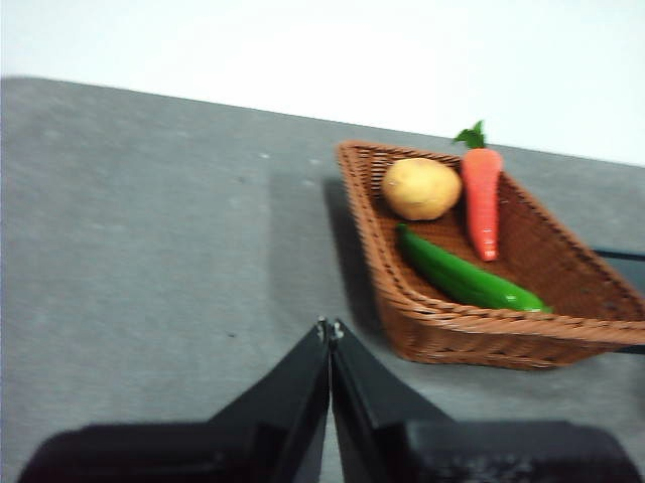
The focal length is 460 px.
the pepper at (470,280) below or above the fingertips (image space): above
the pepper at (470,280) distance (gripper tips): 0.24 metres
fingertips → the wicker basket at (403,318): 0.15 metres
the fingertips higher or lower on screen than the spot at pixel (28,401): higher
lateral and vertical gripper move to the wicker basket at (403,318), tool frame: right: 0.04 metres, down: 0.07 metres
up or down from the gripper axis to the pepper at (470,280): down
